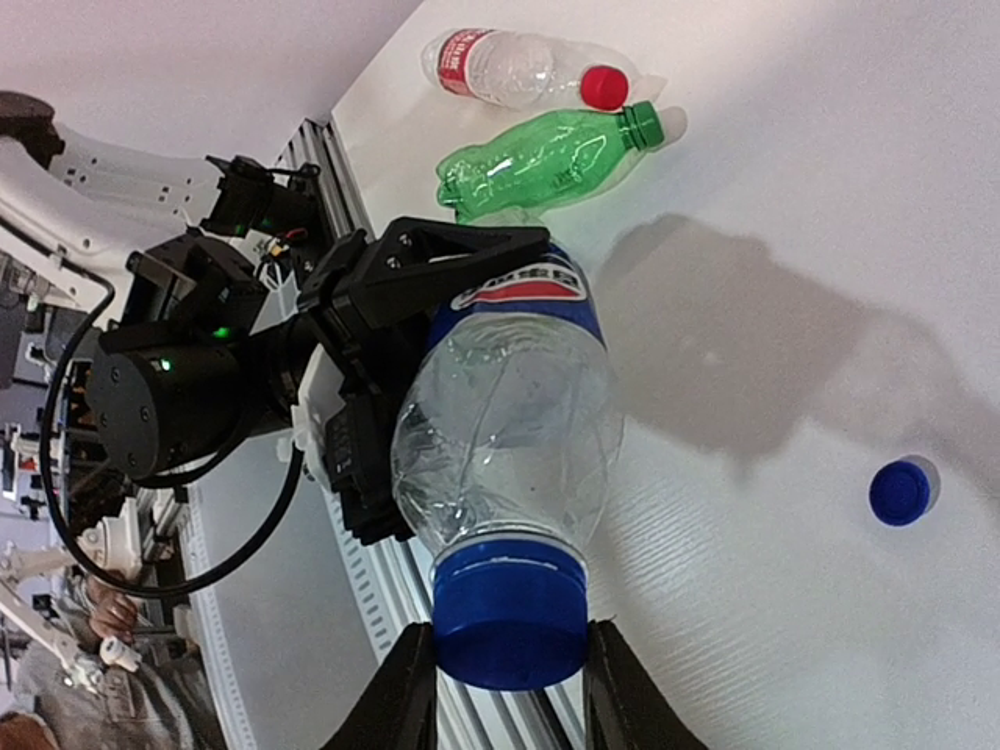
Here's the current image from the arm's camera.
1. So how far away from us is the label at (453, 58) in this picture?
0.393 m
2. How far forward must the end effector still travel before its fingertips draw even with the red cap at (602, 85)?
0.299 m
3. How much space is there between your fingertips and the blue cap at (508, 594)?
0.018 m
4. Relative to where the hand is now, is the label at (453, 58) left or right?
left
